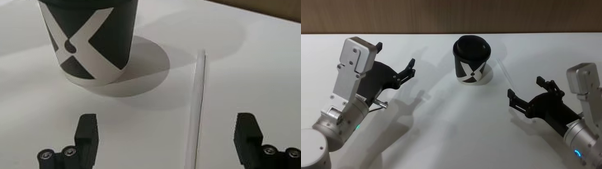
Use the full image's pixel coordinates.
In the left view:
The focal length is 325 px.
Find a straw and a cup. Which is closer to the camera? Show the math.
Straw: pixel (195, 105), depth ≈ 29.0 cm
Cup: pixel (87, 6), depth ≈ 22.8 cm
Comparison: 22.8 < 29.0
Closer to the camera: cup
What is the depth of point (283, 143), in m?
0.266
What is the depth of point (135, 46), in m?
0.350
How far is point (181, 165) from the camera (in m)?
0.245
